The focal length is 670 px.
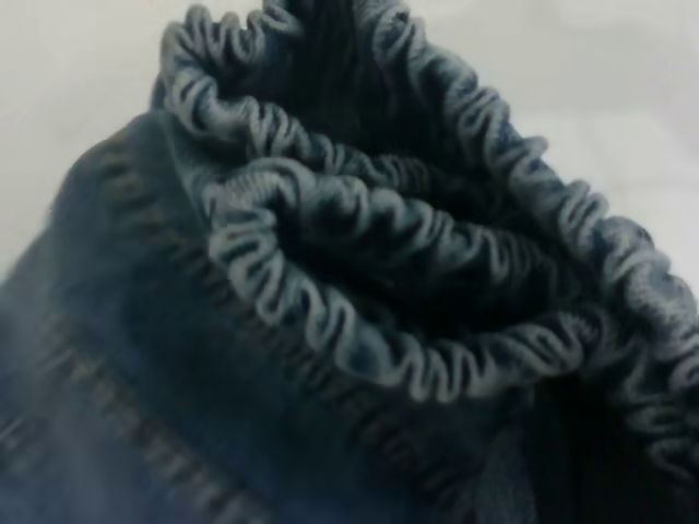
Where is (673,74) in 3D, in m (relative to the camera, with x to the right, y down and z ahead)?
(0.198, -0.122, 0.423)

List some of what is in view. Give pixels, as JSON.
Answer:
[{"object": "lifted waistband", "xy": [360, 273]}]

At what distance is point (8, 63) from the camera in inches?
10.92

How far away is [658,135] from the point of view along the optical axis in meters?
0.40

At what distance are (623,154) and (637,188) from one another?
2.2cm

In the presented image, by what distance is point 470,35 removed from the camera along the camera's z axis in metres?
0.38

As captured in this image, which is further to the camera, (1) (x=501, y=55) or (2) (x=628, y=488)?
(1) (x=501, y=55)

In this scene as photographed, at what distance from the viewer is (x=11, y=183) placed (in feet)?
0.85

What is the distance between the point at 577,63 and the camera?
0.40 m

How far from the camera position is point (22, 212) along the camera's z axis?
0.842ft

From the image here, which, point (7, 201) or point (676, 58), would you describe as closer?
point (7, 201)

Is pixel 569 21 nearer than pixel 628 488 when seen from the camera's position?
No

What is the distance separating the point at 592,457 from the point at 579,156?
30.4 cm

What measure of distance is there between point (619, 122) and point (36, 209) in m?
0.31

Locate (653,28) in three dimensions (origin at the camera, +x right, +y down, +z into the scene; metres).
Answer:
(0.189, -0.154, 0.431)

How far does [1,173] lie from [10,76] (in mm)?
45

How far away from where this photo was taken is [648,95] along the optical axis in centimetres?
40.9

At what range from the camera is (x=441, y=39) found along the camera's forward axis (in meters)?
0.36
